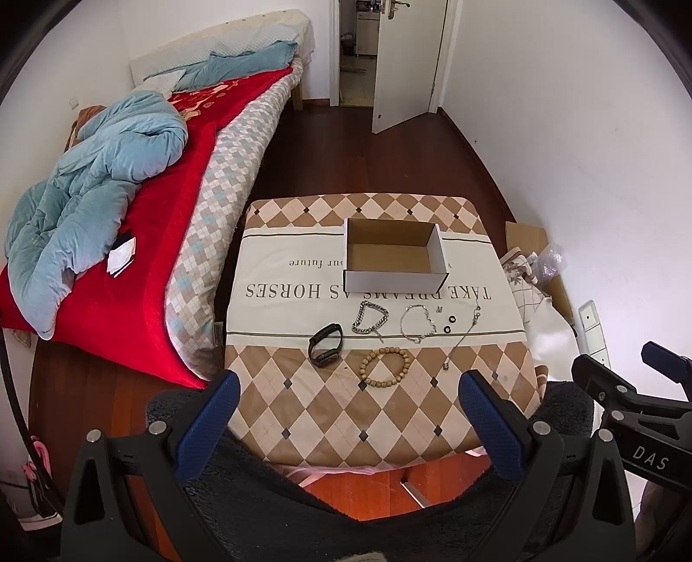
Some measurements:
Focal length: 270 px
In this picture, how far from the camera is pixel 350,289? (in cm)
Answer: 47.9 cm
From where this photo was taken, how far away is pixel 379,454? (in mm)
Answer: 352 mm
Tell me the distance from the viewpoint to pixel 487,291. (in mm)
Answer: 497 mm
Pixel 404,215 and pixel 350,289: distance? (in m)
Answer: 0.238 m
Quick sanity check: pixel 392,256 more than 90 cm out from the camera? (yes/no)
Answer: No
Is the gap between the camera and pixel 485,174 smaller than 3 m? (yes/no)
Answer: Yes
